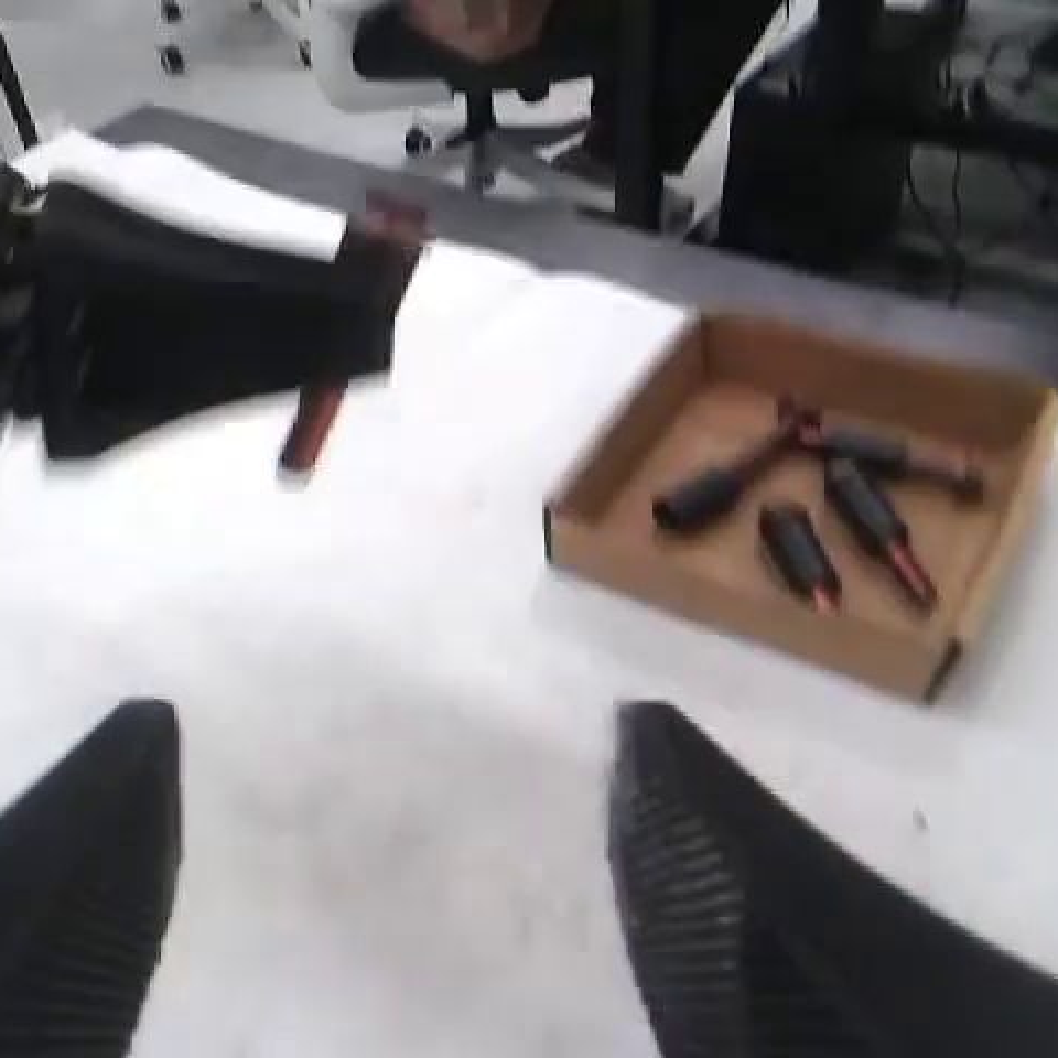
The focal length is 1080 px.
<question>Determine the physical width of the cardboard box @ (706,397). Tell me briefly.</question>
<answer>Best guess: 15.5cm.</answer>
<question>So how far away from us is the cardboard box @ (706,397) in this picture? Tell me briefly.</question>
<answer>Roughly 51.4cm.</answer>
